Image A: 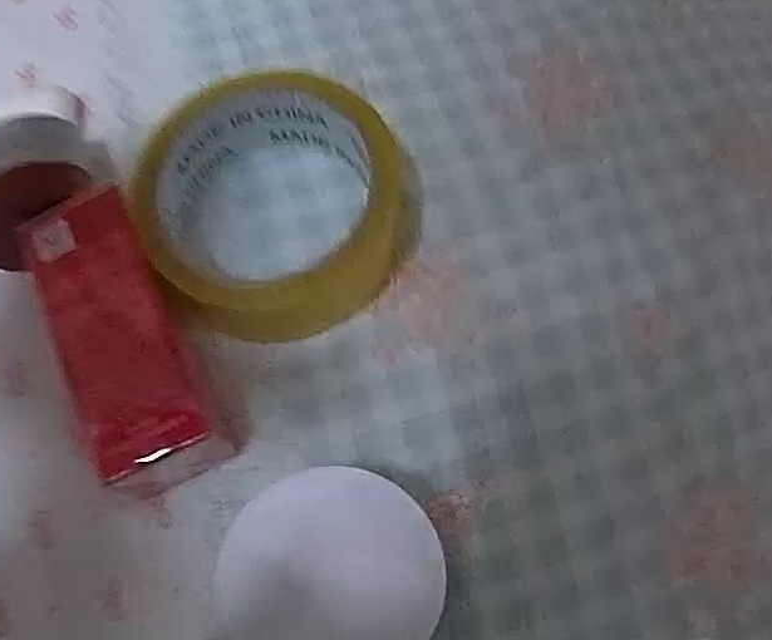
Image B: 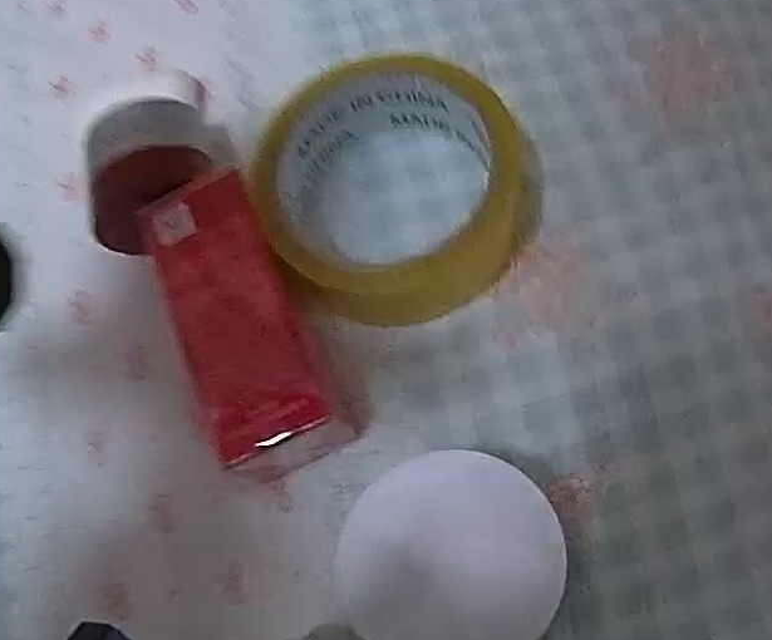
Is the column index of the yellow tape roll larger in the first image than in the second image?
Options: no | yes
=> no
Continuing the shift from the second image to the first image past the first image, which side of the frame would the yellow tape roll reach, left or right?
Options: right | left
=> left
